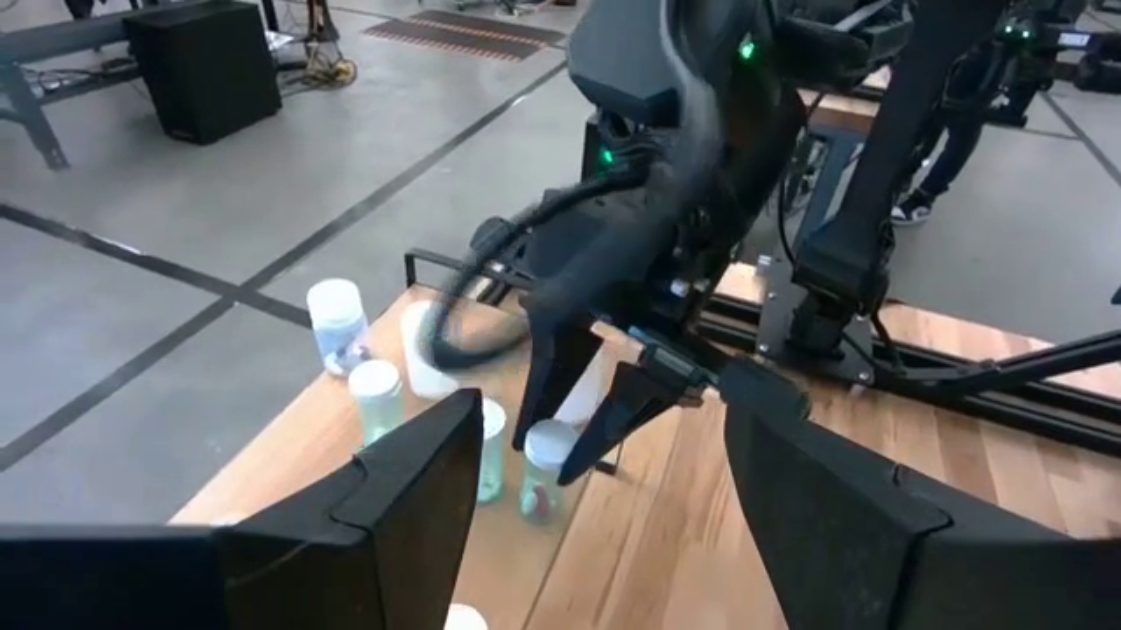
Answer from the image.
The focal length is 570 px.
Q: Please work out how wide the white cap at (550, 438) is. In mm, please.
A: 23 mm
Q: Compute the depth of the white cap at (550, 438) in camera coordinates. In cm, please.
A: 28.9 cm
